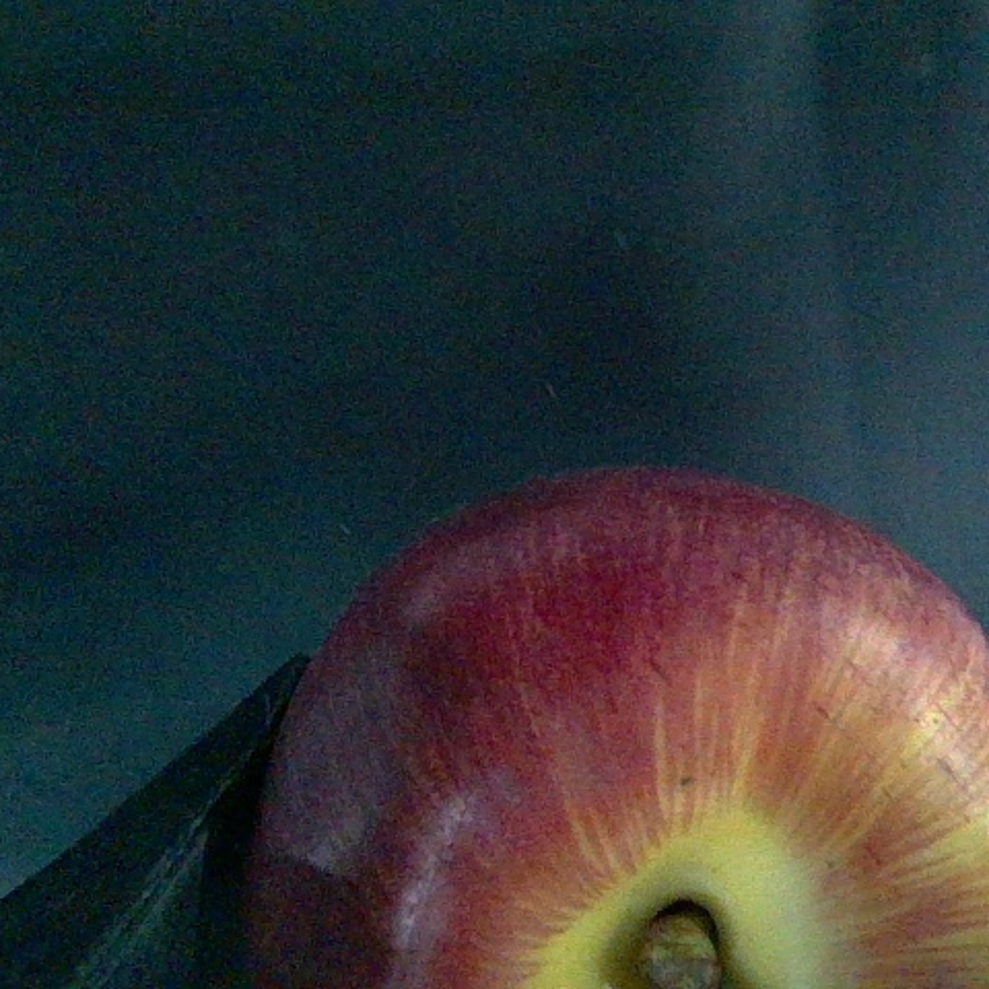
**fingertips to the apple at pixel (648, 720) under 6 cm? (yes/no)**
yes

